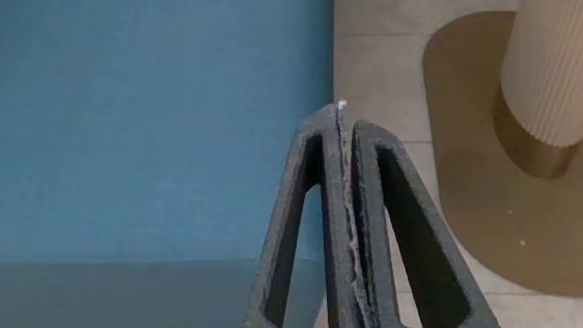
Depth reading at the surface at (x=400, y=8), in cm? 162.7 cm.
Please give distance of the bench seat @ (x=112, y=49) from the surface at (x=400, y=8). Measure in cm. 99.4 cm.
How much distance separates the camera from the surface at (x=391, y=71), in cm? 148.0 cm.
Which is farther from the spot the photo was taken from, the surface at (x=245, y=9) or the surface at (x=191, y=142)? The surface at (x=245, y=9).
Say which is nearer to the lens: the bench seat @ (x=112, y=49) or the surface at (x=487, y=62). The bench seat @ (x=112, y=49).
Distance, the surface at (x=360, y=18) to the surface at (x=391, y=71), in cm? 19.6 cm.
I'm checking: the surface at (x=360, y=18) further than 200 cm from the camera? No.
